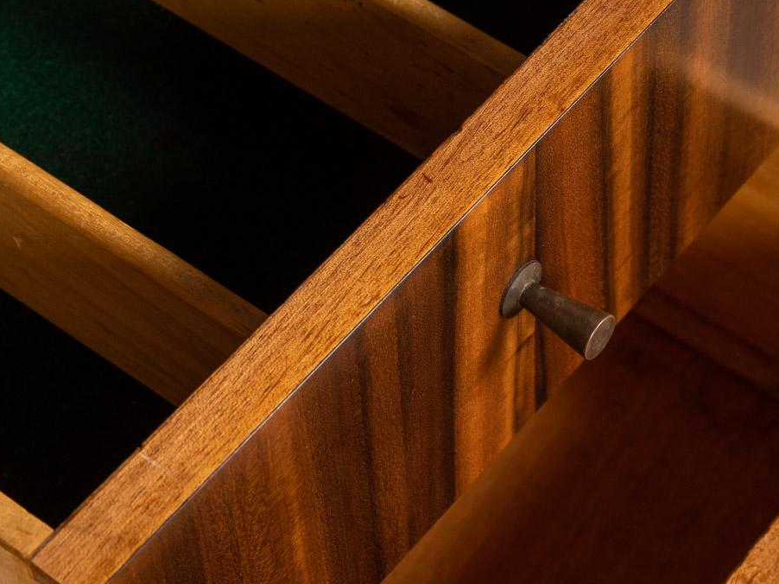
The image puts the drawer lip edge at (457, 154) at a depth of 64.5cm.
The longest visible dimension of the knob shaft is 3.0cm.
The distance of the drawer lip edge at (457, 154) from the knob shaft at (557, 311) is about 5.1cm.
